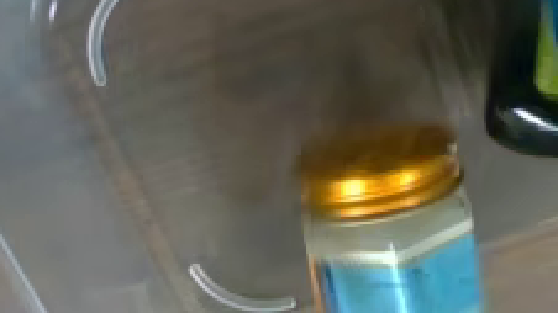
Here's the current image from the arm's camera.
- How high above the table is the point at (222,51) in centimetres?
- 0.0 centimeters
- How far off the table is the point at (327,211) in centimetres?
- 3.9 centimeters
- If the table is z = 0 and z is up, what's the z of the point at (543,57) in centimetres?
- 3.4 centimeters
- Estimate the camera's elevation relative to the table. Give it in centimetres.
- 20.7 centimeters
